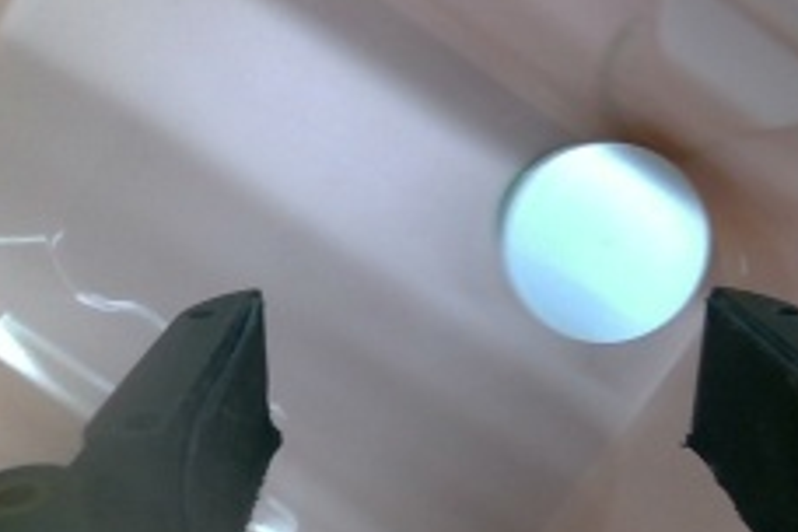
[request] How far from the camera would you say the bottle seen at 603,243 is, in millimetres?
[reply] About 150 mm.
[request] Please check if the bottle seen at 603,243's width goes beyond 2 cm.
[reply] Yes.
